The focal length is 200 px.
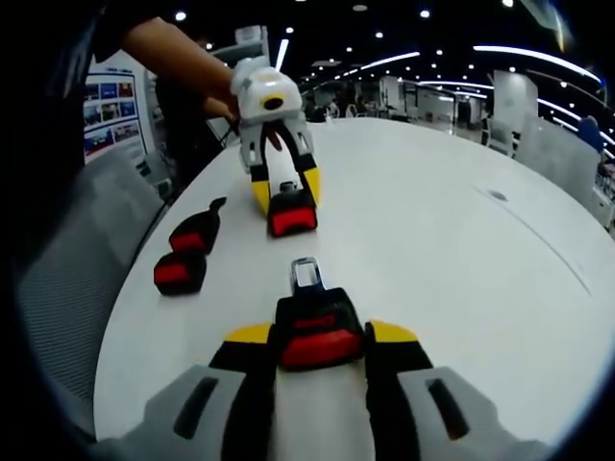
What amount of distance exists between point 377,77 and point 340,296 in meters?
6.537

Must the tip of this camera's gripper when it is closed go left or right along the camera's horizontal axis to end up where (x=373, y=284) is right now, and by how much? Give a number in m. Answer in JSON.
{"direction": "right", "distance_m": 0.042}

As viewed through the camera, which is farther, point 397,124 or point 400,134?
point 397,124

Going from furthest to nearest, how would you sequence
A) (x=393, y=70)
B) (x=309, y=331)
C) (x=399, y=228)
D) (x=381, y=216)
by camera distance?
1. (x=393, y=70)
2. (x=381, y=216)
3. (x=399, y=228)
4. (x=309, y=331)

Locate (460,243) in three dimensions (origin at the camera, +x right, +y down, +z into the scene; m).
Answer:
(0.155, 0.008, 0.176)

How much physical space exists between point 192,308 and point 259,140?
20.6 centimetres

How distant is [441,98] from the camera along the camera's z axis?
3.815 metres

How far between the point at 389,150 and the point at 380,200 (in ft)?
1.021

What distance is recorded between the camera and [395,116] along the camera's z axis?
4177 mm

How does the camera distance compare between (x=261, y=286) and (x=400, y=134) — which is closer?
(x=261, y=286)

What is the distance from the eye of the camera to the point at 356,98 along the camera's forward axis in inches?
185.09

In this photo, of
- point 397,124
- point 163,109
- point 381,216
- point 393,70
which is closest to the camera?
point 381,216

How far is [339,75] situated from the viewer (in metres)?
4.659

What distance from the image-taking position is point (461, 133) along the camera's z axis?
3.655 meters

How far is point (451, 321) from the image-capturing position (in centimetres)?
11.3

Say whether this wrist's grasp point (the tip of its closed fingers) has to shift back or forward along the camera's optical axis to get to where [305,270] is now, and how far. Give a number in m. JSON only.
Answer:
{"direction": "forward", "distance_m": 0.037}

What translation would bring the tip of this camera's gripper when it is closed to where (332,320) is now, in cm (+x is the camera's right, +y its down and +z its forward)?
(0.6, -1.6, -2.1)

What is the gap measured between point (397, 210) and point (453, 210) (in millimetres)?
84

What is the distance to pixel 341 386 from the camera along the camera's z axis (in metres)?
0.093

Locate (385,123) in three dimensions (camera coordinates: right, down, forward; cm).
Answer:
(42.4, -67.7, 103.4)

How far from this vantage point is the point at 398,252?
0.179 metres

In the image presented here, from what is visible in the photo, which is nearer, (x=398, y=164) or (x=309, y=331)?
(x=309, y=331)

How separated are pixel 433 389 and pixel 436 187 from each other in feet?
1.046

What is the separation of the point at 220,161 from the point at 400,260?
0.665 metres

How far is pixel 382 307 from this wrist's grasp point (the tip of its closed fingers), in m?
0.047

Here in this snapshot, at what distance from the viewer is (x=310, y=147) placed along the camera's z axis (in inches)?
9.71

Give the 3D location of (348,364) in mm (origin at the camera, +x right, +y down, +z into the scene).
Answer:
(20, 78, 104)
